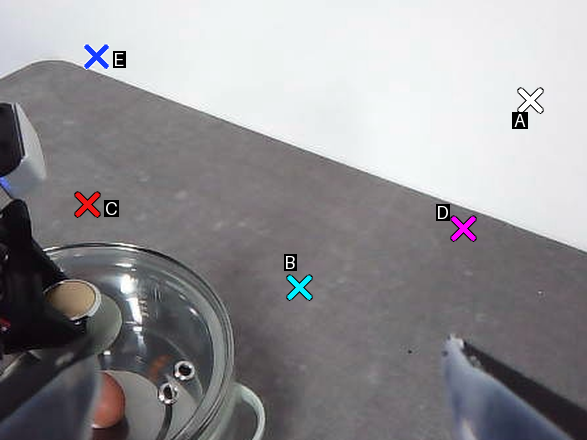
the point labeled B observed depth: 72 centimeters
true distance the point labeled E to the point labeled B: 60 centimeters
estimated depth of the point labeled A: 75 centimeters
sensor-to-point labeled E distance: 103 centimeters
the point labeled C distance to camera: 79 centimeters
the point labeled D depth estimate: 84 centimeters
